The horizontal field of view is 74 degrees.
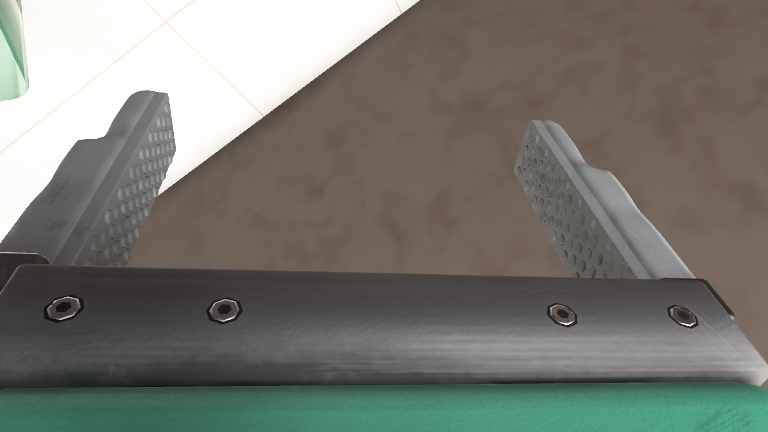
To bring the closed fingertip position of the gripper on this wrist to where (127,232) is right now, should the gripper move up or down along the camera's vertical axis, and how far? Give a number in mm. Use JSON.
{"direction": "down", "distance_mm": 30}

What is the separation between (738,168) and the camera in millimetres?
531

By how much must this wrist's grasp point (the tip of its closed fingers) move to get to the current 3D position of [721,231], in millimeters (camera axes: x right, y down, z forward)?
(351, 42, 352)

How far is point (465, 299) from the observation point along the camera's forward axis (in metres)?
0.079

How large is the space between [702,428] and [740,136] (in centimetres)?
59.8

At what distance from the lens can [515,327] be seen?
0.075 metres

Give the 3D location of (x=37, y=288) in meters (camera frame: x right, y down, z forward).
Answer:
(-0.048, 0.010, 0.070)

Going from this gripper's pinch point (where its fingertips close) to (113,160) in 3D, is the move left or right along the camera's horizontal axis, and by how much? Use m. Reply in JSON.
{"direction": "left", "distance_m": 0.053}

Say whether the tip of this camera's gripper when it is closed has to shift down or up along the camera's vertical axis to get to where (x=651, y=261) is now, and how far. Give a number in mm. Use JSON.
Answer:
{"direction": "down", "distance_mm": 36}

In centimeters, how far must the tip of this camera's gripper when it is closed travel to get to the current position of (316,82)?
70.4

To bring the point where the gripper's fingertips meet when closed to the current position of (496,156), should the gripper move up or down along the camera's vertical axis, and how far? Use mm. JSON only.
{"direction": "up", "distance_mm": 50}

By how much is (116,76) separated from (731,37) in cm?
77.3

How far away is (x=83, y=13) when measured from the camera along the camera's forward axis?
0.613m

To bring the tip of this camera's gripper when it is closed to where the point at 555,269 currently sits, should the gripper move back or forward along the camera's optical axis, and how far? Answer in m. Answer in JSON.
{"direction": "forward", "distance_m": 0.400}

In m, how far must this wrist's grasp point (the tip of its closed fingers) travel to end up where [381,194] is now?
0.531

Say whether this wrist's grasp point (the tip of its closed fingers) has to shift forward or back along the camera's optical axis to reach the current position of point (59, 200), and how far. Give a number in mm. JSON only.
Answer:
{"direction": "back", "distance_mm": 59}

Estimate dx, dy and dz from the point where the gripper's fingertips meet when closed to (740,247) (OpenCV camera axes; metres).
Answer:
(0.361, 0.057, 0.339)

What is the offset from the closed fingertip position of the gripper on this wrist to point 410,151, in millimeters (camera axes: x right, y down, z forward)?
(46, -63, 541)

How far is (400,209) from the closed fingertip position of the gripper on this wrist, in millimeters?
511

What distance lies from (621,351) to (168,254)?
0.823 metres
